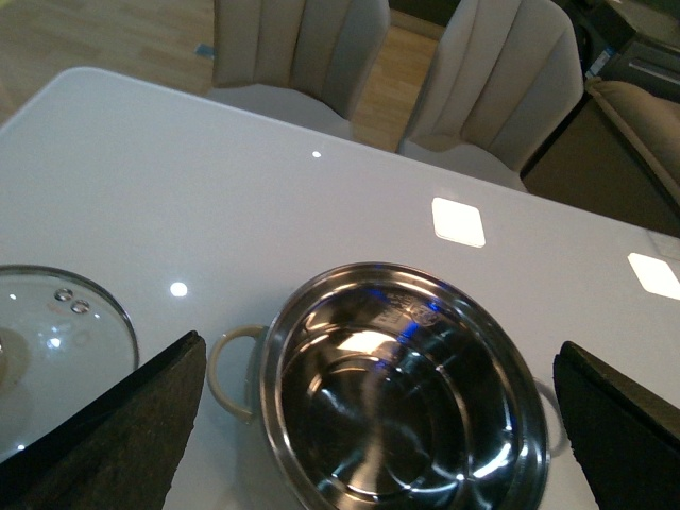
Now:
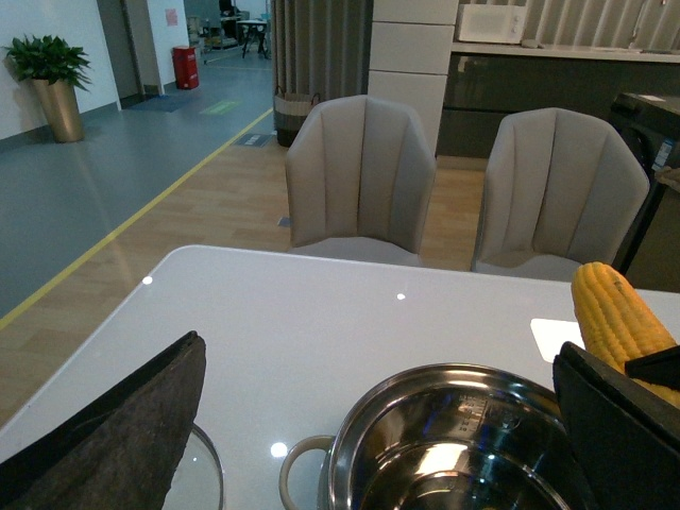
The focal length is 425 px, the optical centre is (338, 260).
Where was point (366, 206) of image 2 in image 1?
[302, 54]
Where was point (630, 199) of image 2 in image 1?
[562, 105]
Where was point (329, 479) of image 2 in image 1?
[261, 367]
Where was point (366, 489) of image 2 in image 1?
[290, 370]
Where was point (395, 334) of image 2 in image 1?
[325, 211]
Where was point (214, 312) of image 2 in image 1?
[124, 159]
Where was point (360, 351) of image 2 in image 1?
[288, 225]
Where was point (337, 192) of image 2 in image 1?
[272, 30]
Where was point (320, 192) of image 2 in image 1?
[253, 26]
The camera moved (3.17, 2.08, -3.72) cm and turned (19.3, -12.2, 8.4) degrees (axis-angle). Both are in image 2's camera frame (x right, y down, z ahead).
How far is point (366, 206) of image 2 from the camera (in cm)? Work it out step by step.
In image 1: (302, 54)
Lens distortion: small
Corrected for the turn = (302, 54) rotated by (-19.3, 12.2, -8.4) degrees = (375, 211)
Parallax in x = 375 − 366 = 9 px, too small to triangulate
Estimated depth ≈ 150.8 cm
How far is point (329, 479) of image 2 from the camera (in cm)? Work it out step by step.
In image 1: (261, 367)
Lens distortion: small
Corrected for the turn = (261, 367) rotated by (-19.3, 12.2, -8.4) degrees = (378, 543)
Parallax in y = 543 − 479 = 64 px
Pixels from centre = 543 − 260 = 283 px
Depth = (focal length × move down − pixels from centre × move ahead) ÷ parallax = (425 × 2.08 − 283 × (-3.72)) ÷ 64 = (884 − (-1052.76)) ÷ 64 = 1936.76 ÷ 64 = 30.3 cm
